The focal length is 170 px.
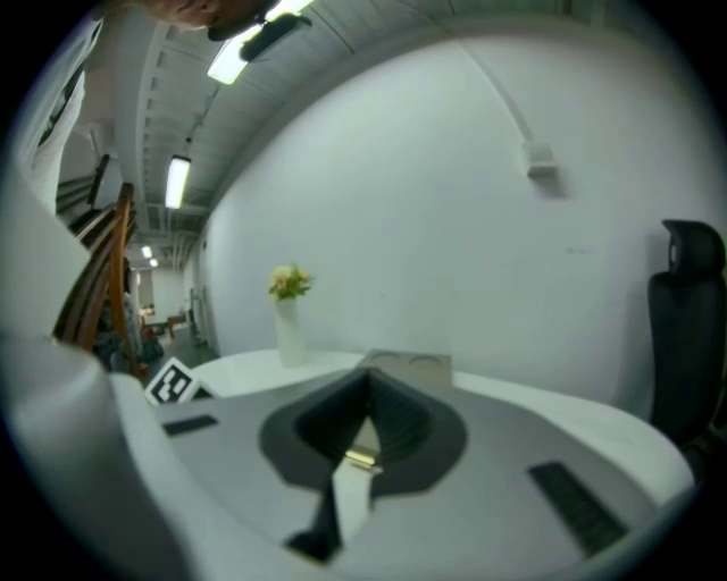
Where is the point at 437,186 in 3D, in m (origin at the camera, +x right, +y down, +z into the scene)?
(0.217, -0.308, 0.463)

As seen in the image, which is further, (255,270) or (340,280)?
(255,270)

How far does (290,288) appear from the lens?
19.39 inches

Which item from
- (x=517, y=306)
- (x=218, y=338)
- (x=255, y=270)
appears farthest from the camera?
(x=218, y=338)

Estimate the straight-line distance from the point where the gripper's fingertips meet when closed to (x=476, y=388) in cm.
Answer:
40.9

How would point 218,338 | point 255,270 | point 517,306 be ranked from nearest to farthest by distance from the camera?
point 517,306 < point 255,270 < point 218,338

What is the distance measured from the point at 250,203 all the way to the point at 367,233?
3.891ft

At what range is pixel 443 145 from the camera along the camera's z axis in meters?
0.44

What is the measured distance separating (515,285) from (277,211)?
3.821 ft

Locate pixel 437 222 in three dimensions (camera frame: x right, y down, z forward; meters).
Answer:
(0.211, -0.189, 0.474)

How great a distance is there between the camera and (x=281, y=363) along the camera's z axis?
0.55 meters

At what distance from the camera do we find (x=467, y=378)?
1.263 ft

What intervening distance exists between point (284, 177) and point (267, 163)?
0.38m

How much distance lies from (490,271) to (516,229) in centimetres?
13.8

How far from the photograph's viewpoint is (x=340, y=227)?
2.178ft

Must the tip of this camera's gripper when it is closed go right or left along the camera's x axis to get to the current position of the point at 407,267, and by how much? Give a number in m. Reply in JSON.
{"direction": "right", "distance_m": 0.133}

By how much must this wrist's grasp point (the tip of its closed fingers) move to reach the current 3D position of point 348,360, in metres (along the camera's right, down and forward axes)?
(-0.061, 0.209, 0.467)

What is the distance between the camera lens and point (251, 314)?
1.16 meters

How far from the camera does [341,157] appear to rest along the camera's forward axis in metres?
0.65

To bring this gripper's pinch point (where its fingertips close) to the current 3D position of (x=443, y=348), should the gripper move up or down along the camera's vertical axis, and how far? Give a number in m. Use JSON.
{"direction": "down", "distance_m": 0.139}

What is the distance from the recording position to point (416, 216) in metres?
0.51

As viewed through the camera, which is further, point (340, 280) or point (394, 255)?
point (340, 280)

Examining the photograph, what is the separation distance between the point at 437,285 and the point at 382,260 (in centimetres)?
20.2

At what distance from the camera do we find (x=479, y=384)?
35.3cm

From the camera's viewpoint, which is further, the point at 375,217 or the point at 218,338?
the point at 218,338

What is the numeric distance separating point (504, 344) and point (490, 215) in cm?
36.3

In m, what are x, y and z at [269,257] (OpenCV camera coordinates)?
(-0.601, -0.180, 0.964)
